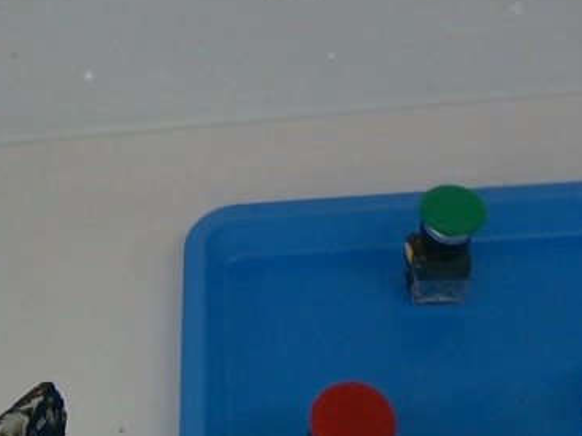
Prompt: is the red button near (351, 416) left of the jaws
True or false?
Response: false

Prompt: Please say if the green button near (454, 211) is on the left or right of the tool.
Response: right

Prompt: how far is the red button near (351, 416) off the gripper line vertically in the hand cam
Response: down by 5.2 inches

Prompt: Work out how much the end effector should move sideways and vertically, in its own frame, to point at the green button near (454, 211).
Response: right by 3.7 inches / down by 3.5 inches

